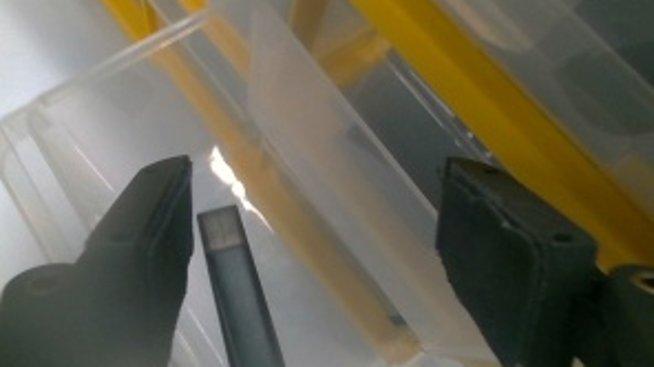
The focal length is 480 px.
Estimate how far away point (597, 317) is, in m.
0.067
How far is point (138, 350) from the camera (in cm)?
7.2
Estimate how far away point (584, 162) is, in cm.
10.2
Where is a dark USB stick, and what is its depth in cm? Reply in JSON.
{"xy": [239, 295], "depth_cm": 16.7}
